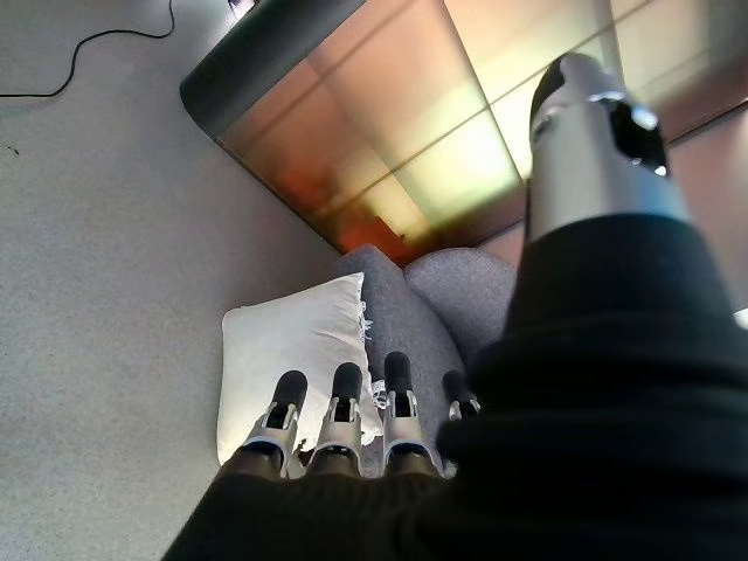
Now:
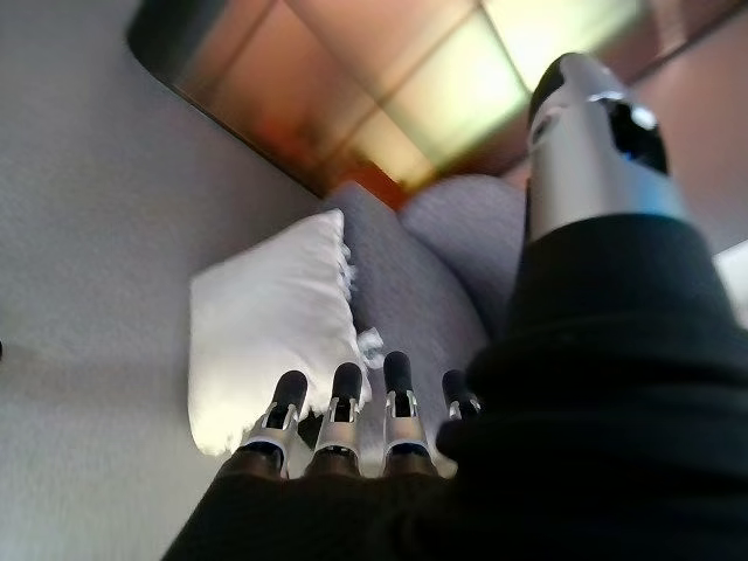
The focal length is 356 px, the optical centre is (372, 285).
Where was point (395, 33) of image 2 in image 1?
[413, 119]
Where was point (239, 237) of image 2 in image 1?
[261, 278]
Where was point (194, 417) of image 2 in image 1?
[222, 443]
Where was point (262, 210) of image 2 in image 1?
[280, 253]
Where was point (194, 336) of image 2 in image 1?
[226, 368]
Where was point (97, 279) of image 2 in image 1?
[150, 313]
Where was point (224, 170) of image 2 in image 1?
[252, 215]
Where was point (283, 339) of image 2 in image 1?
[313, 381]
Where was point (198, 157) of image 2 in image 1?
[232, 203]
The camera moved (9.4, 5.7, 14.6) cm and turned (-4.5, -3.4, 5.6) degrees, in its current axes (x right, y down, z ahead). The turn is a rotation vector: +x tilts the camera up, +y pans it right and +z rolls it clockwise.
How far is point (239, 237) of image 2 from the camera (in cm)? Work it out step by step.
In image 1: (261, 278)
Lens distortion: small
Corrected for the turn = (261, 278) rotated by (4.5, 3.4, -5.6) degrees = (282, 260)
Disparity in x = 282 - 239 = 43 px
Pixels from centre = 282 - 372 = -90 px
Depth = (focal length * move right - pixels from centre * move ahead) / disparity = (356 * 9.4 - (-90) * 14.6) / 43 = (3346.4 - (-1314)) / 43 = 4660.4 / 43 = 108.4 cm
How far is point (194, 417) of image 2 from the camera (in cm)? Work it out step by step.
In image 1: (222, 443)
Lens distortion: small
Corrected for the turn = (222, 443) rotated by (4.5, 3.4, -5.6) degrees = (264, 420)
Disparity in x = 264 - 194 = 70 px
Pixels from centre = 264 - 372 = -108 px
Depth = (focal length * move right - pixels from centre * move ahead) / disparity = (356 * 9.4 - (-108) * 14.6) / 70 = (3346.4 - (-1576.8)) / 70 = 4923.2 / 70 = 70.3 cm
